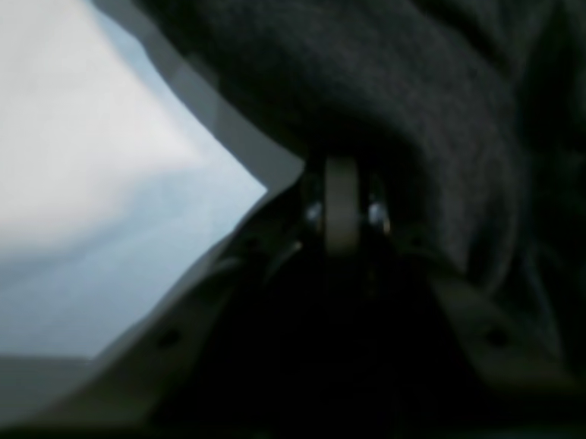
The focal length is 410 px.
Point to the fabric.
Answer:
[451,78]

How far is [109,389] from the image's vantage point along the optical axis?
0.058 metres

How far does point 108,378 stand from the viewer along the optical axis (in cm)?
5.9

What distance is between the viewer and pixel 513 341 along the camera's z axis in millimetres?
61

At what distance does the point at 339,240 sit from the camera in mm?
95

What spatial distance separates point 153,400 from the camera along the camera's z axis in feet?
0.182

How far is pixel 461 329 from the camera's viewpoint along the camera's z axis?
0.064 metres
